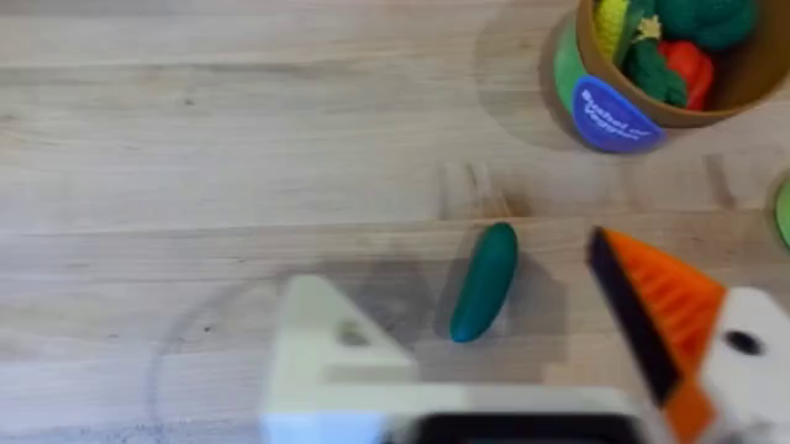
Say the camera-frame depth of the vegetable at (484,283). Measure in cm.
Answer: About 31.1cm
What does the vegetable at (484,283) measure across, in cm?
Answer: About 2.9cm
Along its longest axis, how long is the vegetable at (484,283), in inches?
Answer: About 3.4in
